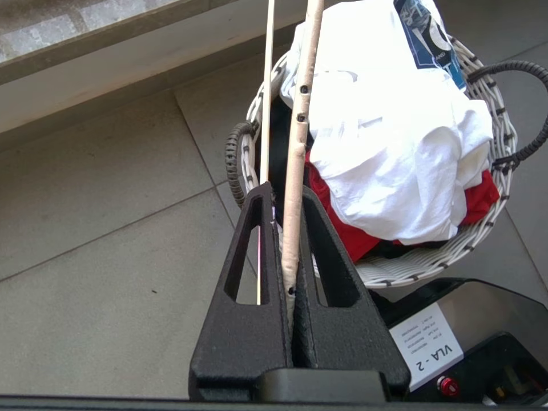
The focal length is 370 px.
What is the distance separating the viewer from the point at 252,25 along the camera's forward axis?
0.708 m

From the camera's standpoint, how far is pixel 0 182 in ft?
2.296

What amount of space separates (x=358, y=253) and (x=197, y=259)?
1.193ft

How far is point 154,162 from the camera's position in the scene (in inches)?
30.03

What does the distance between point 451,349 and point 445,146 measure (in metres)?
0.346

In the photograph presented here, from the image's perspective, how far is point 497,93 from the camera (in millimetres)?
527

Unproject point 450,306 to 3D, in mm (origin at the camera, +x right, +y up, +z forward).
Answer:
(266, -153, 580)

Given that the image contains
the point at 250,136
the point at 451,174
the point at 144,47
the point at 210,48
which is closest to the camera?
the point at 451,174

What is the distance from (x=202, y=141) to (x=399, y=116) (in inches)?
18.86

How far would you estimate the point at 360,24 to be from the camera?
42.7 centimetres

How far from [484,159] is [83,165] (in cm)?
69.2

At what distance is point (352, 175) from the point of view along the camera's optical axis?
0.428 m

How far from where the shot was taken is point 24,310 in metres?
0.686

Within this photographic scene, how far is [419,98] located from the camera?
38.8cm

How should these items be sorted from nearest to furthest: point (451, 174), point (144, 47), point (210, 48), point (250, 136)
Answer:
1. point (451, 174)
2. point (250, 136)
3. point (144, 47)
4. point (210, 48)

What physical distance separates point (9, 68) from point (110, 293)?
43.1cm

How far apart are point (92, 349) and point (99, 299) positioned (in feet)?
0.315

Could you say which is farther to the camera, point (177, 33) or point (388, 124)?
point (177, 33)

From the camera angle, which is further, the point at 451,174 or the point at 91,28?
the point at 91,28

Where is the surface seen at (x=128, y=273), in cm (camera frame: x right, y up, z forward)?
(-29.3, -13.6, 73.0)

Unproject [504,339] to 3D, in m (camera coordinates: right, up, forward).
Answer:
(0.350, -0.204, 0.590)

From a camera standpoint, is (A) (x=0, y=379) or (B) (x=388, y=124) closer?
(B) (x=388, y=124)

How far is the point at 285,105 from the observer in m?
0.517
